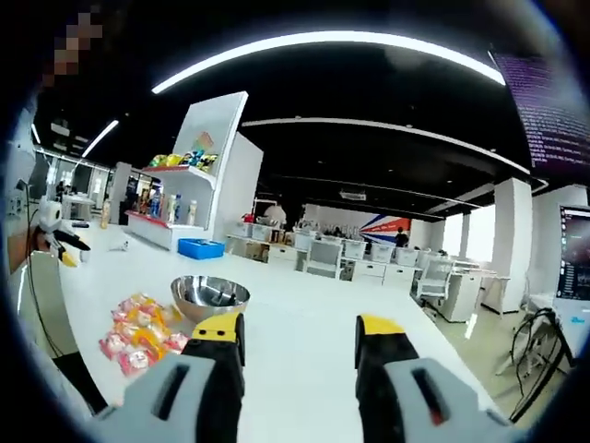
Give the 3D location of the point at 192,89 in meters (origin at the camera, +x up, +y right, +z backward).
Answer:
(2.091, -1.770, -2.160)

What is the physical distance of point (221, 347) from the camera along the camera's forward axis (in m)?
0.063

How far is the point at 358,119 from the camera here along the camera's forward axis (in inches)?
99.97

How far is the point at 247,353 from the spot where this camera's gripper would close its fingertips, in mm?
313

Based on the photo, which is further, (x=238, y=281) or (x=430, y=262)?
(x=430, y=262)

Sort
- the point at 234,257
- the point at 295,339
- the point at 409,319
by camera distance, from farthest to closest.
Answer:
the point at 234,257
the point at 409,319
the point at 295,339

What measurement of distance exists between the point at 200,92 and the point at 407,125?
3.153 metres

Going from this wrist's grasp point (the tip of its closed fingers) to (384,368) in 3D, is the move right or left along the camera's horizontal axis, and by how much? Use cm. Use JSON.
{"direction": "right", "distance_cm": 1.8}

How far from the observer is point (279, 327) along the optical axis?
465mm

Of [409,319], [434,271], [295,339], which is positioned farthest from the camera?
[434,271]

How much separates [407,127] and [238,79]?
2.455 meters

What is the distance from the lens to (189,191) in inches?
50.97

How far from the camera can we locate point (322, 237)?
2.548m

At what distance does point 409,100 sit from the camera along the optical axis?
6.237ft

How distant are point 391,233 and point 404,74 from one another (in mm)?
4638

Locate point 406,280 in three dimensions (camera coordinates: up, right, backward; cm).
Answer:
(-74.0, 130.6, -217.9)

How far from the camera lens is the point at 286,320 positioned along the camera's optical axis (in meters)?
0.512

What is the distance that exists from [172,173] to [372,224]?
5375 millimetres

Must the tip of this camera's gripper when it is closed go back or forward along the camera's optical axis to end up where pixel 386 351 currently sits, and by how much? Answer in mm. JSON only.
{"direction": "back", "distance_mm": 64}

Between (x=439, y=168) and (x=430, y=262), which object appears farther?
(x=439, y=168)

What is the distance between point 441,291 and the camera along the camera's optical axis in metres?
2.045

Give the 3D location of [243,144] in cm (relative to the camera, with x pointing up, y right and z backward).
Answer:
(142.9, -110.8, -325.3)

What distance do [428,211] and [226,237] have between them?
17.975 feet

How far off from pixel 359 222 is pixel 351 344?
18.010 ft

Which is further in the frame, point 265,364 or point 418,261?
point 418,261

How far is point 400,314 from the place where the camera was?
63.2cm

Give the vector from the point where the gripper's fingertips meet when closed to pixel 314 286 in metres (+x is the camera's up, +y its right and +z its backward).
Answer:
(-0.264, 0.041, -0.804)
